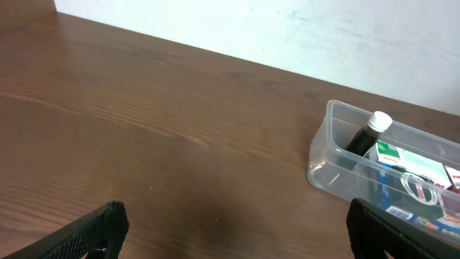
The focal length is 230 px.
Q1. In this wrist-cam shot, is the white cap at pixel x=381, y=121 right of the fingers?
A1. yes

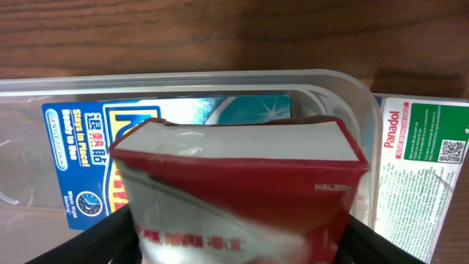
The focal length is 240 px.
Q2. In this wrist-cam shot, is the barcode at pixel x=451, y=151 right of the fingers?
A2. yes

